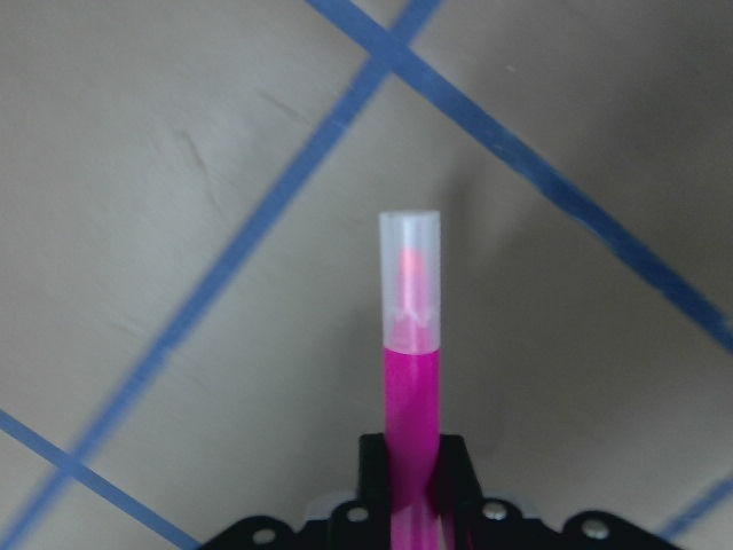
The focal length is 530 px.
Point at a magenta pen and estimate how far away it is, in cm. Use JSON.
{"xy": [410, 234], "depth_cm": 13.7}
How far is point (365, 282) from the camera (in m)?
0.22
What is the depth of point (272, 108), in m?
0.20
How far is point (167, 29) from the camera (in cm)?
19.8
